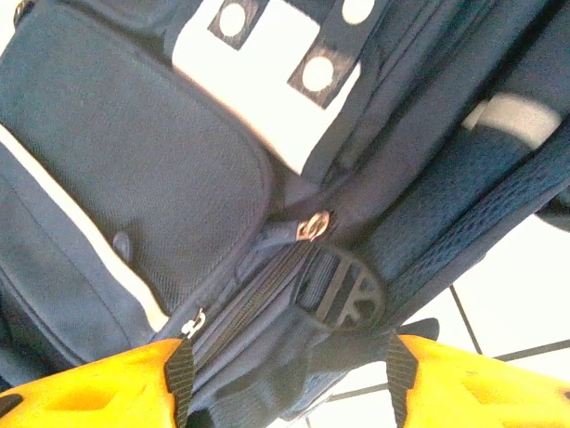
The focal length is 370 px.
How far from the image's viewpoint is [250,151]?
0.174 metres

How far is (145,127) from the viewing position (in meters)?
0.201

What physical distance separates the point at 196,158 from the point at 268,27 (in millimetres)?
73

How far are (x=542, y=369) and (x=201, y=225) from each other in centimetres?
17.2

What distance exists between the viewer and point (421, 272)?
5.09 inches

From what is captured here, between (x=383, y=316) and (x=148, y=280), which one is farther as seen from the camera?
(x=148, y=280)

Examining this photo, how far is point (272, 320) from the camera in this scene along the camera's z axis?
15.9cm

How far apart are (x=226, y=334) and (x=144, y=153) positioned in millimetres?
106

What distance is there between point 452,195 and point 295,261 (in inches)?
2.63

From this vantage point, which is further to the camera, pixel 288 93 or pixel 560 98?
pixel 288 93

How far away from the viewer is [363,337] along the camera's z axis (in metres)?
0.134

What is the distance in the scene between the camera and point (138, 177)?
198mm

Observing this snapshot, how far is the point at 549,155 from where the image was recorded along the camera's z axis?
114mm

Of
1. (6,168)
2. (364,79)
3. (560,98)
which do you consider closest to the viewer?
(560,98)

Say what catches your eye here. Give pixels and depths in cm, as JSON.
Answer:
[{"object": "backpack", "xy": [123, 162], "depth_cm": 20.4}]

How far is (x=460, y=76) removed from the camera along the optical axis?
14.1 centimetres

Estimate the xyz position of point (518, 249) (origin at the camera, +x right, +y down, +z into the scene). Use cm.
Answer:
(11.1, 1.7, 17.3)

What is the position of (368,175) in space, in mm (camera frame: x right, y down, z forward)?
(35, -16, 154)
